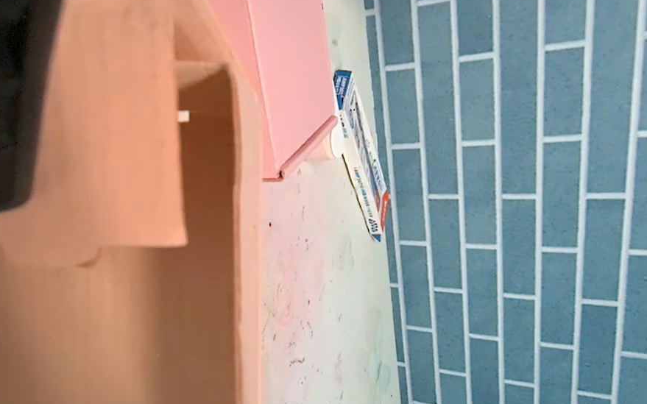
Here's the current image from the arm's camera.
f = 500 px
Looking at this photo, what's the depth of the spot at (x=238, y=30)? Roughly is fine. Approximately 24 centimetres.
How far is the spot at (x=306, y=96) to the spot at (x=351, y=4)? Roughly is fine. I get 27 centimetres.
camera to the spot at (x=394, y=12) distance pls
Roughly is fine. I'd estimate 61 centimetres.
